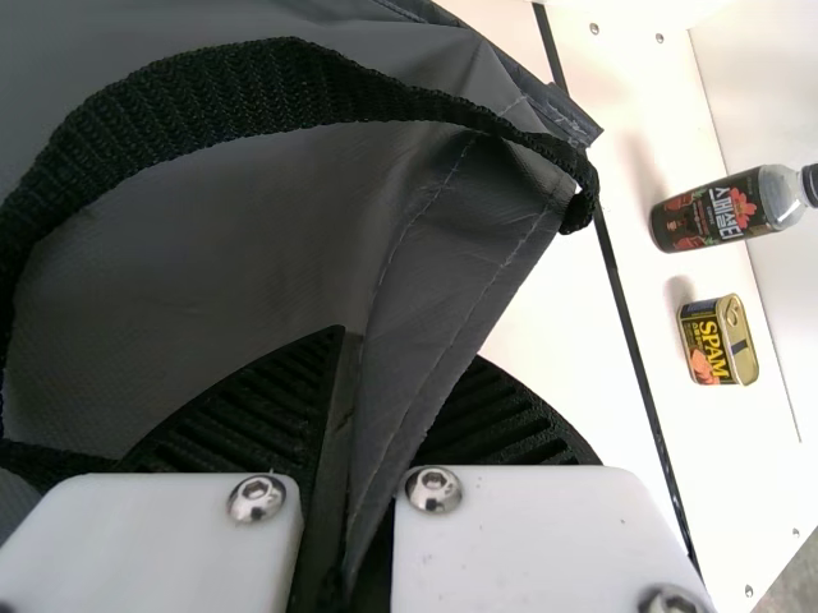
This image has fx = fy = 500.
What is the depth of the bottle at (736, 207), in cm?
48.5
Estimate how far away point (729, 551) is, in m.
0.54
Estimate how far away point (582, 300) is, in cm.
47.7
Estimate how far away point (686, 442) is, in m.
0.53
